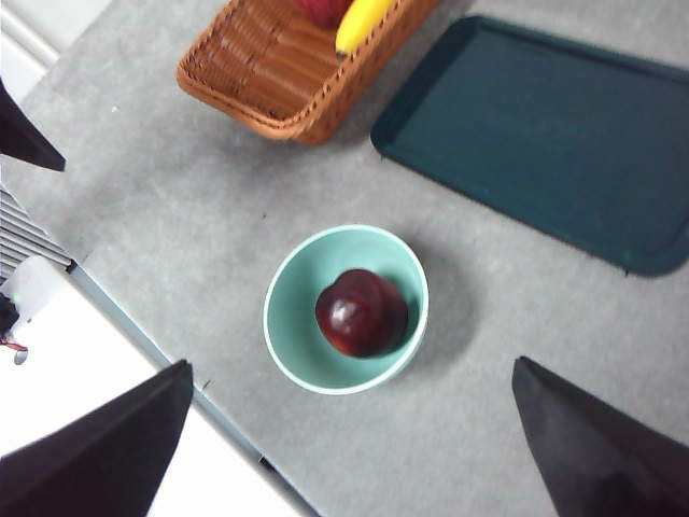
What depth does the camera see the wicker basket at pixel (270, 75) at? Round it.
Answer: 0.52 m.
Guess how far the plum at pixel (357, 312) is from the lens. Round it.
Answer: 0.32 m.
how about the dark tray at pixel (538, 129), is it farther than 0.2 m from the camera
Answer: Yes.
how much behind the teal bowl at pixel (285, 324) is the banana at pixel (361, 24)
Round it.
Answer: 0.07 m.
